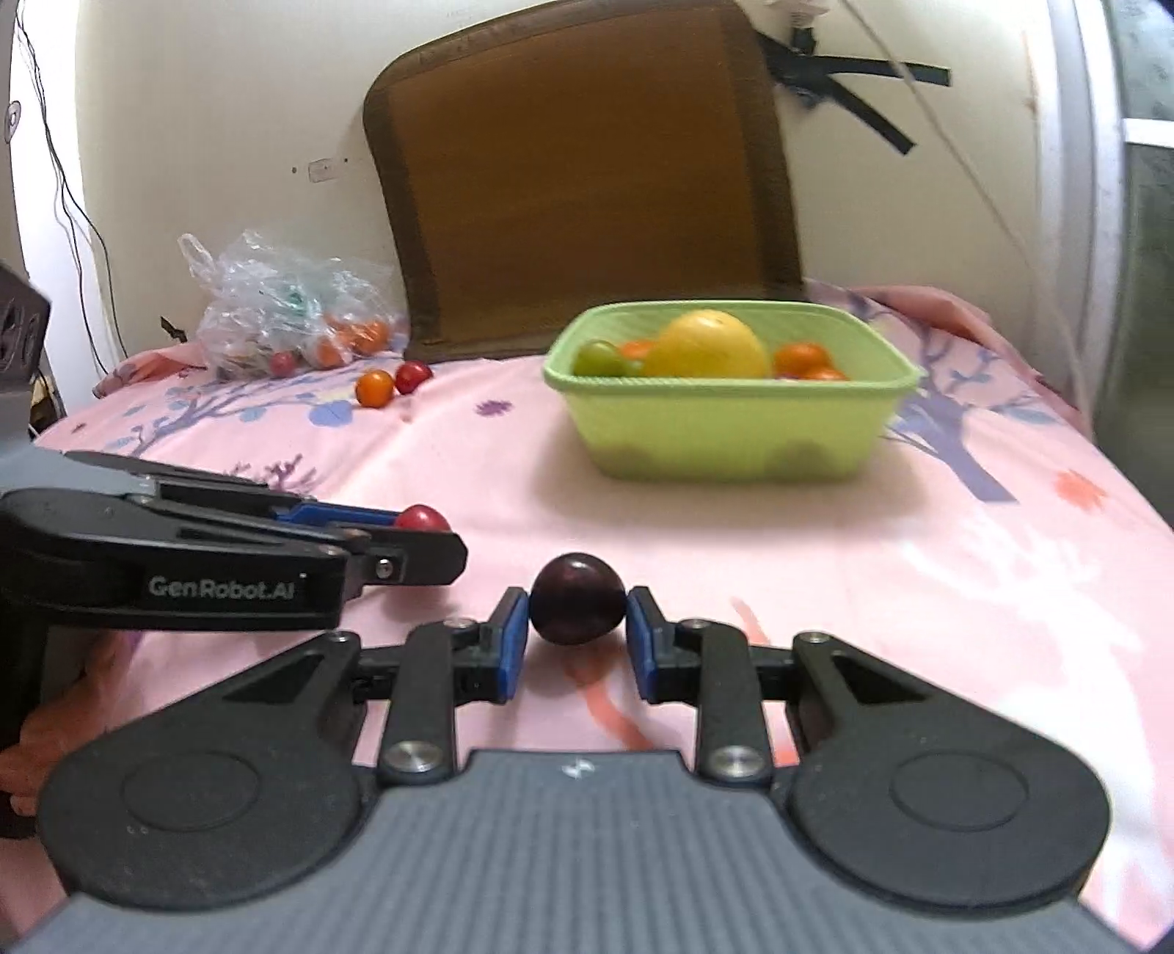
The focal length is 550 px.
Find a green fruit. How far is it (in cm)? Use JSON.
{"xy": [596, 359], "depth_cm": 27.4}
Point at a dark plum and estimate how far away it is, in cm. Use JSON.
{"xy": [577, 594], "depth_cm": 13.6}
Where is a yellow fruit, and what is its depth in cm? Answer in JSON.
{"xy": [706, 343], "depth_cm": 23.9}
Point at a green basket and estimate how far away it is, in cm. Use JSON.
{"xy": [642, 428], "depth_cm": 23.3}
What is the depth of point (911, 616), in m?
0.158
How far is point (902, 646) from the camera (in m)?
0.148
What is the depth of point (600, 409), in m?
0.232
